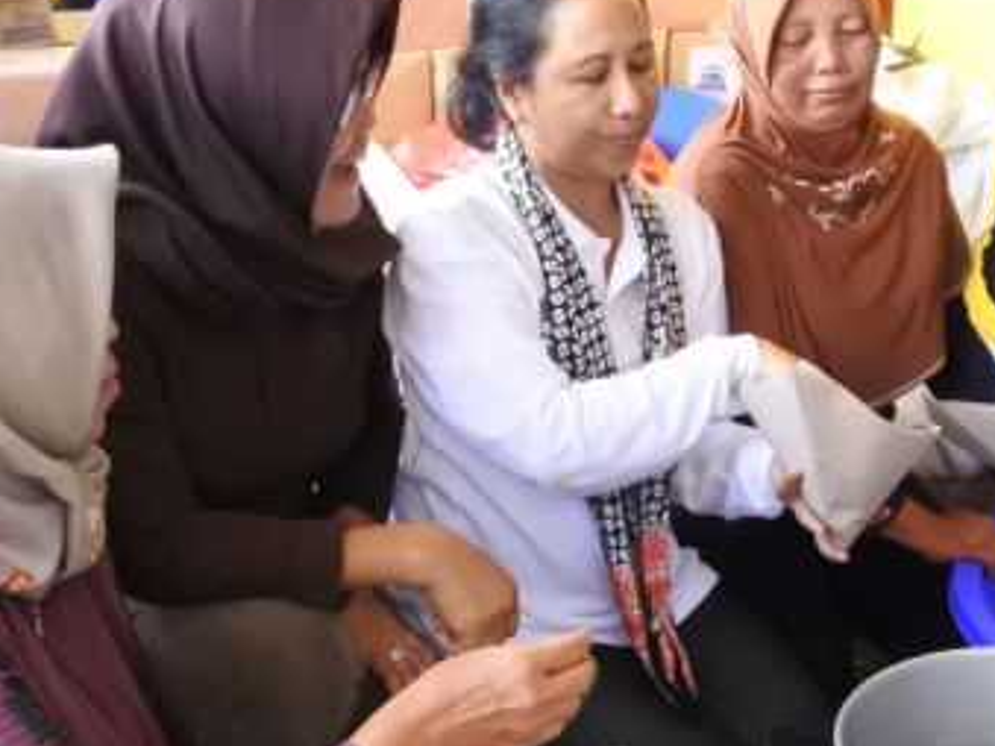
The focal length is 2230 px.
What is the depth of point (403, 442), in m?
2.17
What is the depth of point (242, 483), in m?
2.01
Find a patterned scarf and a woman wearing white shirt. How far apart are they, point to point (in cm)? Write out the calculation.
Patterned scarf: at (597, 359), depth ≈ 212.7 cm
Woman wearing white shirt: at (591, 400), depth ≈ 202.5 cm
Gap in the image plane ≈ 4.3 cm
Depth gap = 212.7 − 202.5 = 10.2 cm
Distance = √(gap in the image plane² + depth gap²) = √(4.3² + 10.2²) = 11.1 cm
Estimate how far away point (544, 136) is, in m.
2.11
